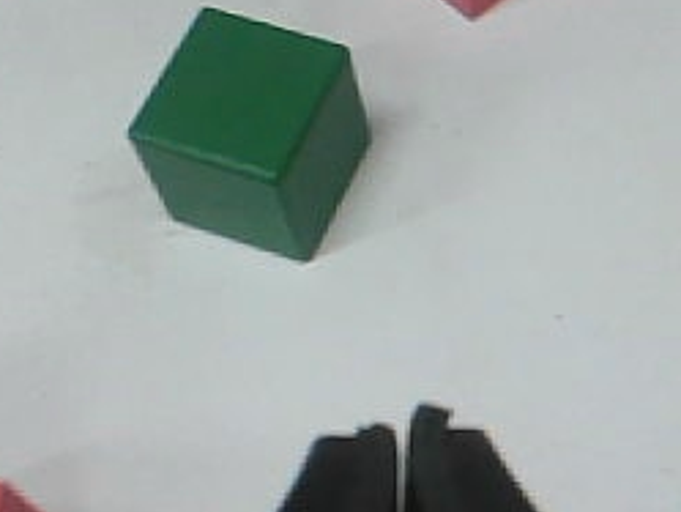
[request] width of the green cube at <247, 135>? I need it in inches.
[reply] 2.6 in
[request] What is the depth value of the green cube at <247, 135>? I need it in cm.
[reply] 36.3 cm
